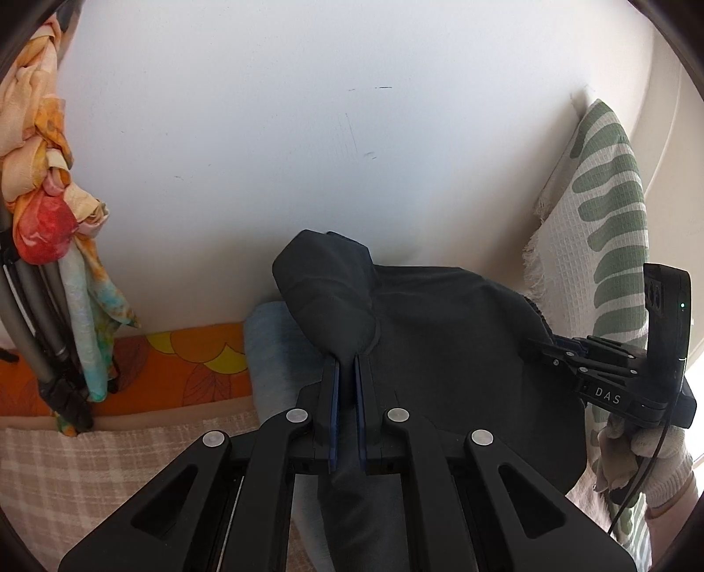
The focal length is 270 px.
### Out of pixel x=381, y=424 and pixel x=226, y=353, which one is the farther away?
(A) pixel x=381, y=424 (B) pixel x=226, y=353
(B)

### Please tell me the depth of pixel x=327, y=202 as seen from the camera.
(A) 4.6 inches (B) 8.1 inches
(B)

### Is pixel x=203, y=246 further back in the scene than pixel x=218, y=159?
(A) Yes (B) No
(A)

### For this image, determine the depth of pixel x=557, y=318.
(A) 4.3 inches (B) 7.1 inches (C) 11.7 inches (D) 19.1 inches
(C)

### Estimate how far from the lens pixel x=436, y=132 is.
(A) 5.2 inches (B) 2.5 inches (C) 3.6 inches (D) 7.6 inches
(D)

